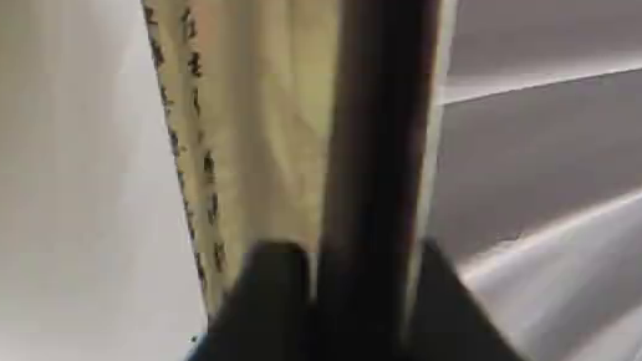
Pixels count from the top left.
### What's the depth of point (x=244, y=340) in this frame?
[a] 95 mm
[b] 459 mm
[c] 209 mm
[a] 95 mm

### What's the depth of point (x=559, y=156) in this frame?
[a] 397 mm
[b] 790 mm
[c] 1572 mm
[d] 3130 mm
[c] 1572 mm

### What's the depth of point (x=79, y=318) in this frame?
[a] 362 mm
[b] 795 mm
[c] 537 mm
[c] 537 mm

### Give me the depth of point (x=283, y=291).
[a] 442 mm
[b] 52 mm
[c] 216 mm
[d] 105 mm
[d] 105 mm

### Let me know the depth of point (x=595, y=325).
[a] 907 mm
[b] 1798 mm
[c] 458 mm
[b] 1798 mm

